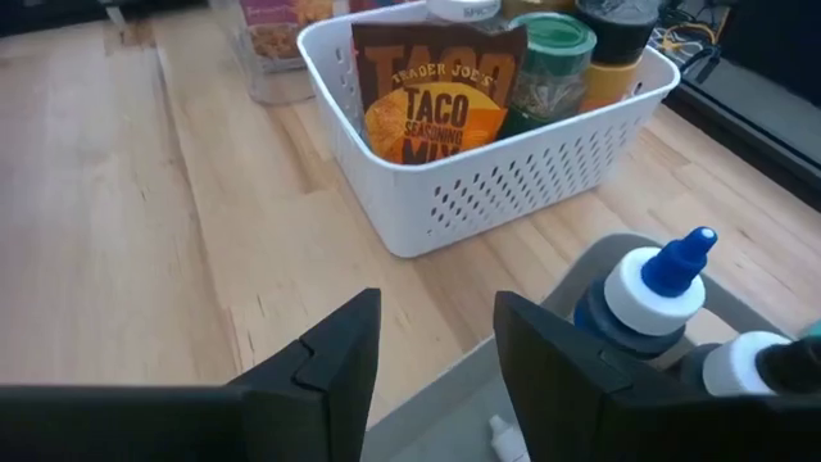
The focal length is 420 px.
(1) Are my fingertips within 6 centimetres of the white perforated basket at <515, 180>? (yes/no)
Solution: no
